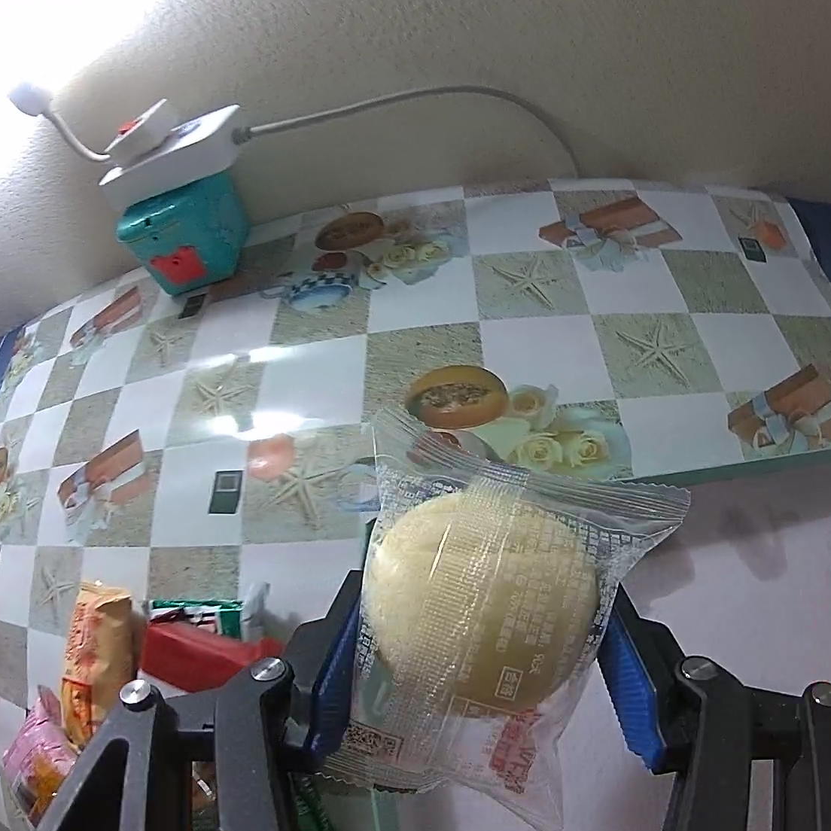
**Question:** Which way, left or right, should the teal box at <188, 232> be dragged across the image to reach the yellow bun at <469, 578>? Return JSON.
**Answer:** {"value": "right"}

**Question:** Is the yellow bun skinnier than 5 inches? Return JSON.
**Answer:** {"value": true}

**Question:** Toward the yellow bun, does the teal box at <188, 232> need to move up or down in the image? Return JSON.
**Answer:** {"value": "down"}

